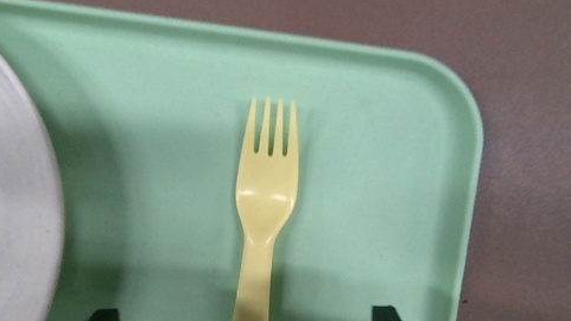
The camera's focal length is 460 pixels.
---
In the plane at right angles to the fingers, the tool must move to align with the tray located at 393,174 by six centimetres to the right and five centimetres up.
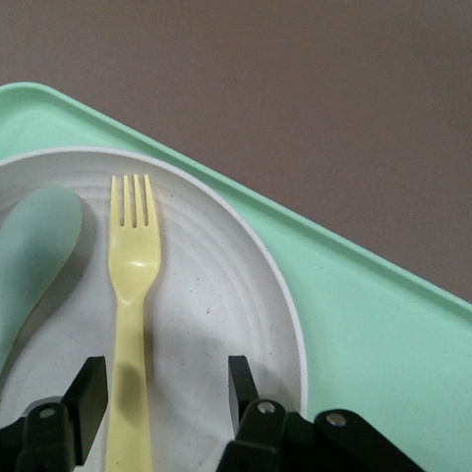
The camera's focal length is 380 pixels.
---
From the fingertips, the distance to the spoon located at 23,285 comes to seven centimetres.
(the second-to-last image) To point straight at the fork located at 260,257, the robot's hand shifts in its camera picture up.
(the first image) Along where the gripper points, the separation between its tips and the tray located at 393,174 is three centimetres.
